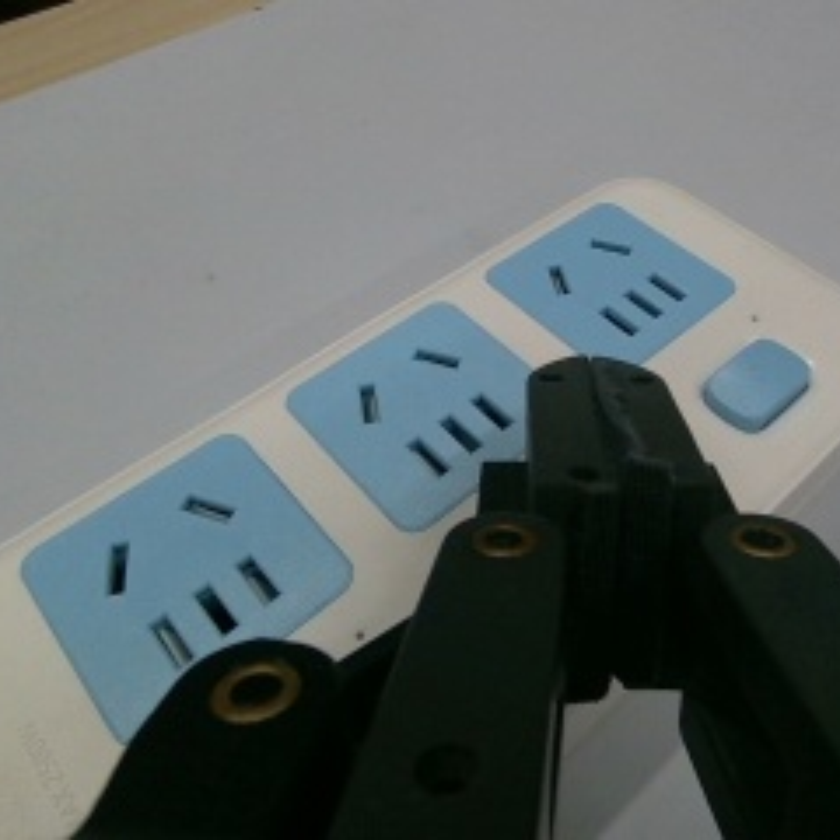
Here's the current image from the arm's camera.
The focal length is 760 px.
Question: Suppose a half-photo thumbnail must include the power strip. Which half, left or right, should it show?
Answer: left

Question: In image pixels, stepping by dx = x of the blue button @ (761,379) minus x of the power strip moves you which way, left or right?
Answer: right

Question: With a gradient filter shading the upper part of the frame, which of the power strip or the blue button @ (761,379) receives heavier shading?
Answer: the blue button

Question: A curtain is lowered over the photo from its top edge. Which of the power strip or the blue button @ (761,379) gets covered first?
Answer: the blue button

